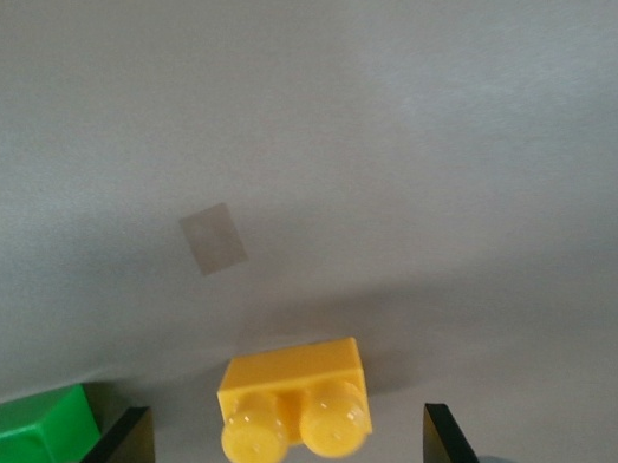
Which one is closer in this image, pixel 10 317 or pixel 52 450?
pixel 52 450

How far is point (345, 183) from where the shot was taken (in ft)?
0.73

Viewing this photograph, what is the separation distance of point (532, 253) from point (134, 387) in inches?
8.38

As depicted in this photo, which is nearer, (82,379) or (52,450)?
(52,450)

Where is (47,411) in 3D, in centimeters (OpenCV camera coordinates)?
(-11.8, 8.2, 20.7)

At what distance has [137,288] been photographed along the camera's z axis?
0.745 ft

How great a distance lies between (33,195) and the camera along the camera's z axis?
8.70 inches

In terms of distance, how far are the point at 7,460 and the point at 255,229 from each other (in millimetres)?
139

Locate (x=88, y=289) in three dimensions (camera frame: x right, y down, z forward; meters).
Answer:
(-0.109, 0.029, 0.227)

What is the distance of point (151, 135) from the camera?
21.8 cm

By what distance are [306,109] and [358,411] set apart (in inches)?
5.37

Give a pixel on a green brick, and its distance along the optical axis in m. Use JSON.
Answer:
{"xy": [12, 442], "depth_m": 0.193}

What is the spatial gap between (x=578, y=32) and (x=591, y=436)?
0.21 m

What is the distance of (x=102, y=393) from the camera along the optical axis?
233 mm

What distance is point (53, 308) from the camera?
22.8 cm

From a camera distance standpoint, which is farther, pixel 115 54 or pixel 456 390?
pixel 456 390

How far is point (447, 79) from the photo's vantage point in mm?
215

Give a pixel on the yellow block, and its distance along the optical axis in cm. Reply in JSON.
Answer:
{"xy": [296, 402], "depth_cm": 19.6}

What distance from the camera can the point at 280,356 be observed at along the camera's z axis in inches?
8.81
